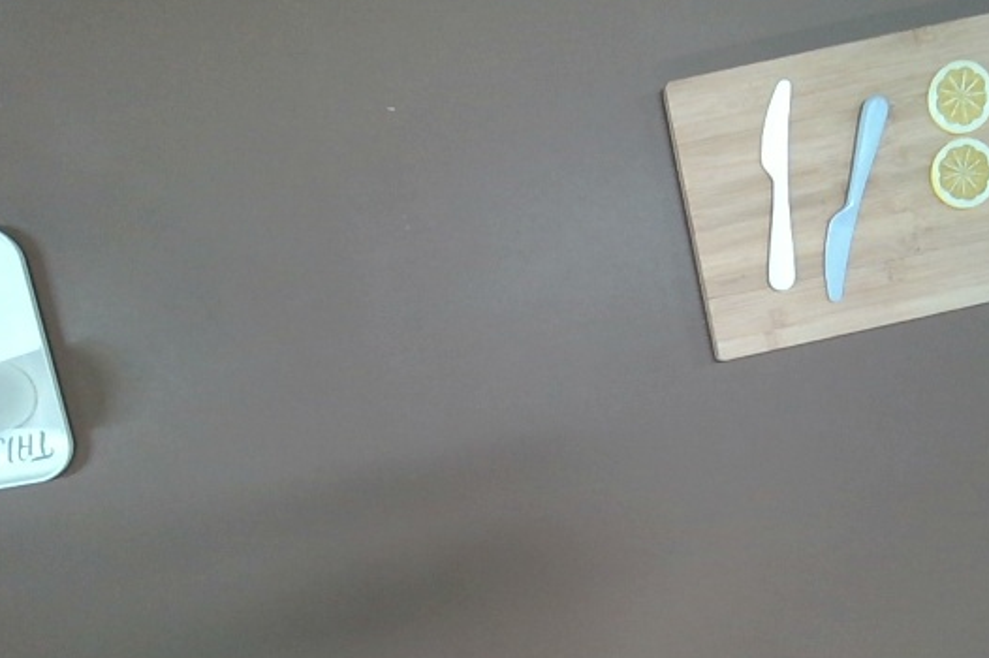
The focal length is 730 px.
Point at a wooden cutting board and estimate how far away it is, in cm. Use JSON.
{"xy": [927, 258], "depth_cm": 64.1}
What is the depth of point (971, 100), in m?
0.63
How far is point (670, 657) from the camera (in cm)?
68.4
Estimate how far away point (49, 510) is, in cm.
64.3
